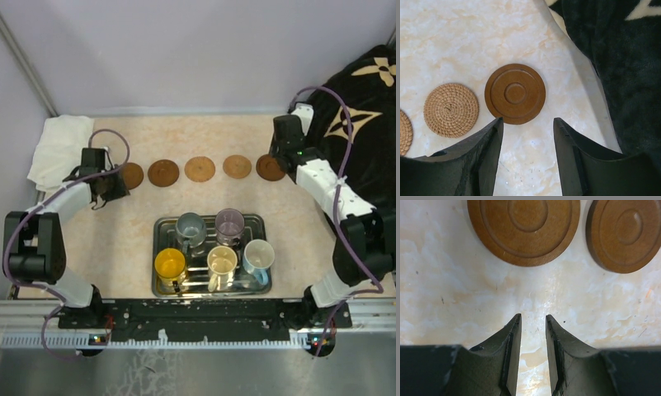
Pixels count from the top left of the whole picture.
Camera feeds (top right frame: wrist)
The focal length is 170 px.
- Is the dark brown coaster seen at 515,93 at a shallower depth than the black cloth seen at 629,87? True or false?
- false
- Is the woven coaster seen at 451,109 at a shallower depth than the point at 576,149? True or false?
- false
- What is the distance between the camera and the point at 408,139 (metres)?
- Roughly 0.303 m.
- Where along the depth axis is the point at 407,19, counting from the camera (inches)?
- 13.1 in or so.
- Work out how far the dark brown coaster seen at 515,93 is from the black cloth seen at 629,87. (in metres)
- Around 0.179 m.
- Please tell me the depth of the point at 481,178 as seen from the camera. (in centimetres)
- That's 8.1 cm.
